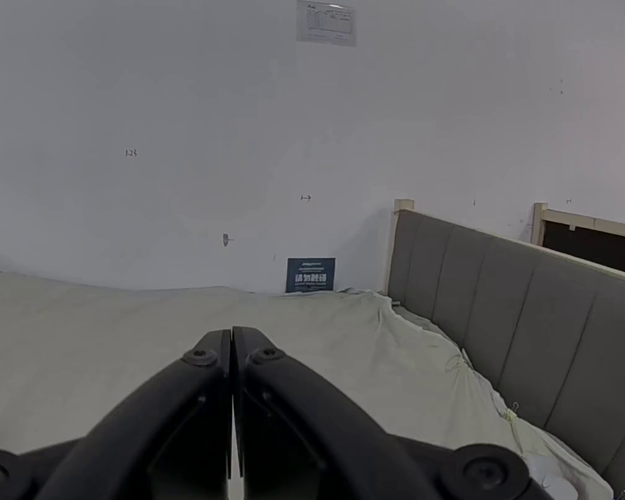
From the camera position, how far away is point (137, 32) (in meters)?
0.93

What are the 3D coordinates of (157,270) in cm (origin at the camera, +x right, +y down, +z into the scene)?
(-53.6, 8.6, 115.3)

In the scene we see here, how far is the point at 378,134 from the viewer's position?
1242mm

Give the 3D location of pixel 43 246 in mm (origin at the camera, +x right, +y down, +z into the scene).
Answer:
(-961, 29, 1022)

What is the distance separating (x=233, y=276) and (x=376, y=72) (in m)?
0.91

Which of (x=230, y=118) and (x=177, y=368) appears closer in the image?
(x=177, y=368)

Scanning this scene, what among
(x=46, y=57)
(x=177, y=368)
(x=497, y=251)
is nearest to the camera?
(x=177, y=368)

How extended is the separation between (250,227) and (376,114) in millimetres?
613

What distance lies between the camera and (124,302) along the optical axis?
3.191 ft

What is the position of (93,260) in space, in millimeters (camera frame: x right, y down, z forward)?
(-765, 65, 1084)

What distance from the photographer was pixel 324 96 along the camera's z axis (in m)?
1.16

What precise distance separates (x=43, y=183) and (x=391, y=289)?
4.224 feet

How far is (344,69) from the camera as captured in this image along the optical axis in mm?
1152

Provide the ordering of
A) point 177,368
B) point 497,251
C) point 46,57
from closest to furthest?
point 177,368
point 497,251
point 46,57

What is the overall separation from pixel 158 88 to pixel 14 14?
0.71 m

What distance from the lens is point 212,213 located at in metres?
1.16

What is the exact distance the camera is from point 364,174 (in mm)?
1264

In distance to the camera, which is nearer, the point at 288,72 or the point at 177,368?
the point at 177,368

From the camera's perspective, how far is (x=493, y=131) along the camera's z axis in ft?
4.53

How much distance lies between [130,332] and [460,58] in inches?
60.88

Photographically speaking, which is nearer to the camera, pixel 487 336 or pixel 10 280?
pixel 487 336

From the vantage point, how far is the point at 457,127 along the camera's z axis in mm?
1326

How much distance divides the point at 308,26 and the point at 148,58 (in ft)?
1.91
